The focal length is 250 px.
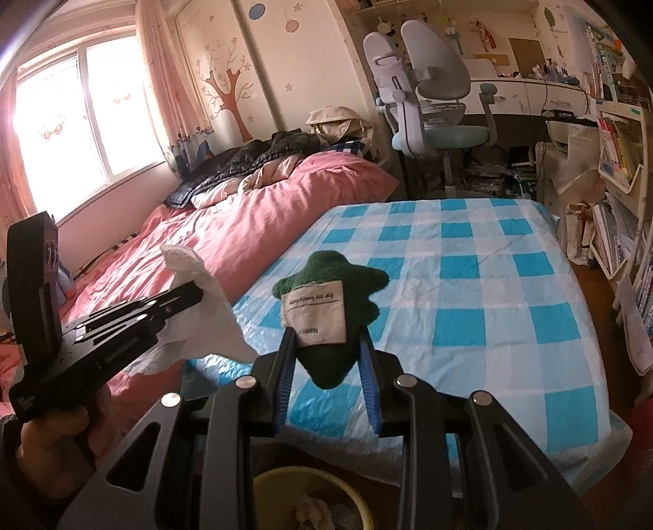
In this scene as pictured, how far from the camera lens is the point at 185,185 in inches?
51.08

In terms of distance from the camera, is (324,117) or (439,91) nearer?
(439,91)

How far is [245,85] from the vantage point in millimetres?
1273

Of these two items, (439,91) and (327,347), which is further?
(439,91)

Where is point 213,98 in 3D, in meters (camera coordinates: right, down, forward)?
(-0.853, -1.328, 1.416)

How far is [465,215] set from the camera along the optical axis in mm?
417

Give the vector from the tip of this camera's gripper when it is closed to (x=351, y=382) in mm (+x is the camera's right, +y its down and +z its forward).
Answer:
(23, 66, 91)

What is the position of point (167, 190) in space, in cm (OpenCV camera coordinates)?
(-103.9, -55.2, 134.5)

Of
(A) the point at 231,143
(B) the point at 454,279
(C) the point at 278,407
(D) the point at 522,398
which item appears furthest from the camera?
(A) the point at 231,143

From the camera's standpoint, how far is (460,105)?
61.1cm

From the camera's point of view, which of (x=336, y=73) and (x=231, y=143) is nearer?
(x=336, y=73)

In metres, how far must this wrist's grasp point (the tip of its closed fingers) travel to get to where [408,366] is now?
0.126

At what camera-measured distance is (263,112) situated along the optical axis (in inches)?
53.70

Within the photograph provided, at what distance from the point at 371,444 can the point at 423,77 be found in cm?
87.4

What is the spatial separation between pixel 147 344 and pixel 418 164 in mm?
1763

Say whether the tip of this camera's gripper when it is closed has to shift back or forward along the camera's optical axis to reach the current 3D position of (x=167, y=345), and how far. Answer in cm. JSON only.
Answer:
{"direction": "forward", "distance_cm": 3.2}

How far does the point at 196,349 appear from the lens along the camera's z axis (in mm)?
172

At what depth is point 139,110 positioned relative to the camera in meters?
1.061

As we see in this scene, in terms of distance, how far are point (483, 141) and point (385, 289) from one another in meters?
0.800

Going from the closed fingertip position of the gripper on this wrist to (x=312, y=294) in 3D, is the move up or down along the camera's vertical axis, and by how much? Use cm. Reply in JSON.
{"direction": "up", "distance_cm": 2.7}

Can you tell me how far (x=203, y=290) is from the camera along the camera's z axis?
0.602 ft

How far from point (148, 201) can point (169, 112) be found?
634 mm

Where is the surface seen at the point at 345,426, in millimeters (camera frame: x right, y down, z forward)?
(16, 128, 183)

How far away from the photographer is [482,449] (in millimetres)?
43

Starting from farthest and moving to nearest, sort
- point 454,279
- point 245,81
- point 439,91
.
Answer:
point 245,81, point 439,91, point 454,279

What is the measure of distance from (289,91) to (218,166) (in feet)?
2.112

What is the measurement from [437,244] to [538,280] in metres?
0.175
